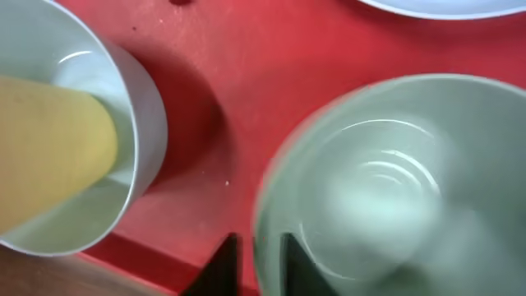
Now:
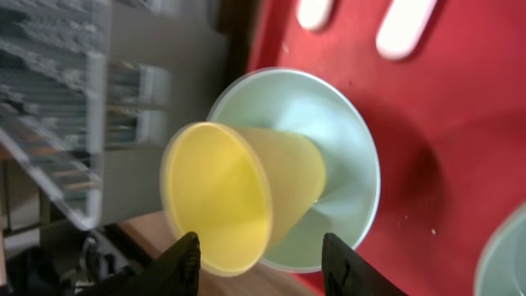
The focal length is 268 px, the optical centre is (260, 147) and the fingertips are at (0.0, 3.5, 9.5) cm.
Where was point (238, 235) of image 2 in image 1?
out of view
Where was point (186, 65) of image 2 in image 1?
out of view
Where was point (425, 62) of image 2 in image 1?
[208, 3]
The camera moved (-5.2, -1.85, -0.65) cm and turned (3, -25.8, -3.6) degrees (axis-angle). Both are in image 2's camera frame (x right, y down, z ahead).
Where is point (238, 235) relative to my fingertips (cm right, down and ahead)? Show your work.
In image 1: out of view, so can't triangulate
Depth by eye ≈ 15.3 cm
Right of the camera = (x - centre x) × depth / focal length = (238 - 260) × 15.3 / 268 = -1.3 cm
Down from the camera = (y - centre y) × depth / focal length = (235 - 147) × 15.3 / 268 = 5.0 cm
Offset = (right, down, depth) - fingertips = (-1.3, 5.0, 15.3) - (0.0, 3.5, 9.5) = (-1.3, 1.5, 5.8) cm
Between the fingers? no
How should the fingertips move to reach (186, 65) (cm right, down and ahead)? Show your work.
In image 1: out of view, so can't triangulate
Depth by eye ≈ 20.6 cm
Right of the camera = (x - centre x) × depth / focal length = (186 - 260) × 20.6 / 268 = -5.7 cm
Down from the camera = (y - centre y) × depth / focal length = (65 - 147) × 20.6 / 268 = -6.3 cm
Offset = (right, down, depth) - fingertips = (-5.7, -6.3, 20.6) - (0.0, 3.5, 9.5) = (-5.7, -9.8, 11.1) cm
Between the fingers? no
